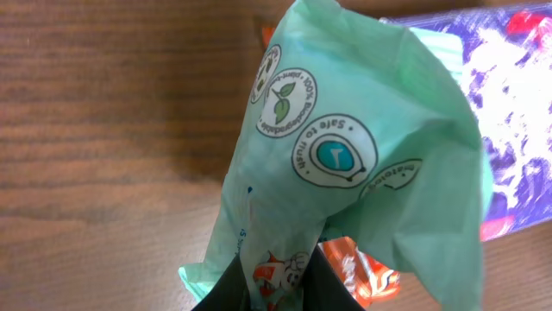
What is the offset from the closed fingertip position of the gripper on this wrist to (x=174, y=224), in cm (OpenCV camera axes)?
(-6.1, 0.7, 7.1)

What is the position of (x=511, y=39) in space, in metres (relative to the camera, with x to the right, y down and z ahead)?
(0.119, -0.059, 0.141)

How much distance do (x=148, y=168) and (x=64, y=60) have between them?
7.3cm

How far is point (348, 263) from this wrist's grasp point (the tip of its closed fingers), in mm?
78

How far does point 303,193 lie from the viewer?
0.081 meters

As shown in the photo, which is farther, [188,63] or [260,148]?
[188,63]

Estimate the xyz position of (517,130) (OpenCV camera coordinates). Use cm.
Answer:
(12.3, -1.3, 14.2)

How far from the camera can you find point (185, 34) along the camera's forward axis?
16.4cm

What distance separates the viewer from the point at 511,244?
222mm

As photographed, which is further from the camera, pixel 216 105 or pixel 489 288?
pixel 489 288

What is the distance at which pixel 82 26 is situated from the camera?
0.152m

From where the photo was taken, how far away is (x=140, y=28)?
158 mm

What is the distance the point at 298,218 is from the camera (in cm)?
8.2

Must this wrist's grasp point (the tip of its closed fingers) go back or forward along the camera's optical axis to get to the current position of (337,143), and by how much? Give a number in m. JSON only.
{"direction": "back", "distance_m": 0.017}

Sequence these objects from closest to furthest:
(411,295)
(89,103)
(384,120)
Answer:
1. (384,120)
2. (89,103)
3. (411,295)

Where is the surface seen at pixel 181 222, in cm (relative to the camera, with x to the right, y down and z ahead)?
(-5.8, 4.0, 16.7)

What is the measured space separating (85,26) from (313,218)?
0.532 ft

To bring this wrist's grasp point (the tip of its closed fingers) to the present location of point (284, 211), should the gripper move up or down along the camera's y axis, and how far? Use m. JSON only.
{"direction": "up", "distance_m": 0.018}

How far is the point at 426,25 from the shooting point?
5.43 inches

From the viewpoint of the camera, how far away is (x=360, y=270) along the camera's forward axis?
15.4 cm

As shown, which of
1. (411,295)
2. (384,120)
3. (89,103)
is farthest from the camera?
(411,295)

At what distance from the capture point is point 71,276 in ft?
0.507

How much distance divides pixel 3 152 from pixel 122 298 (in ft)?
0.333

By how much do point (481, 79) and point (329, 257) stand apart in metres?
0.121

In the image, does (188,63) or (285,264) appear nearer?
(285,264)

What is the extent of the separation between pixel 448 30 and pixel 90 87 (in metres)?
0.191

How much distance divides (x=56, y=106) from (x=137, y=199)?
6.6 cm
